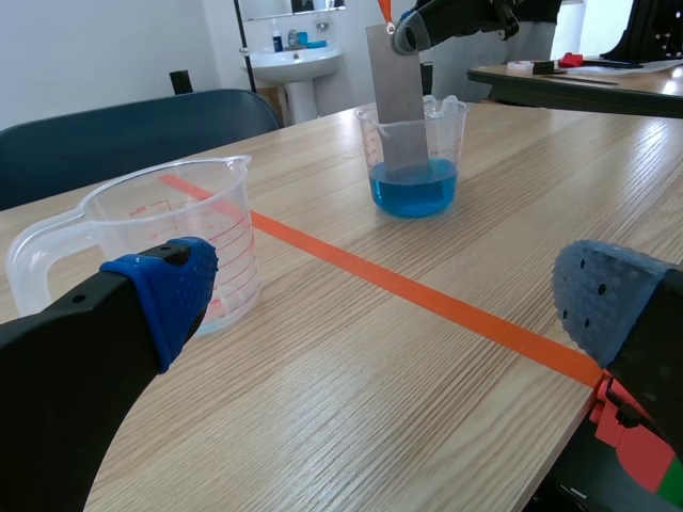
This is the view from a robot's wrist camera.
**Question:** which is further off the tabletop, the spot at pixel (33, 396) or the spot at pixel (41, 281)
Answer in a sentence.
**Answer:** The spot at pixel (33, 396) is higher.

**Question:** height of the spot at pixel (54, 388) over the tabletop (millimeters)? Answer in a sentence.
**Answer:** Its height is 115 mm.

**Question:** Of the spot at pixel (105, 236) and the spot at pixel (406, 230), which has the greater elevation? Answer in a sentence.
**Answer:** The spot at pixel (105, 236) is higher.

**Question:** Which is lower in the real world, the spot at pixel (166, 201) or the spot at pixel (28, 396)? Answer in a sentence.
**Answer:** The spot at pixel (166, 201) is lower.

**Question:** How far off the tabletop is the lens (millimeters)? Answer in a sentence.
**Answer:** It's 159 mm up.

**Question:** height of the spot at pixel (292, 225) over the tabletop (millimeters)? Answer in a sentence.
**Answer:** Its height is 0 mm.

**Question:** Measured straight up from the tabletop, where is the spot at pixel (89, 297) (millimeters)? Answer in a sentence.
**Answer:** Its height is 121 mm.

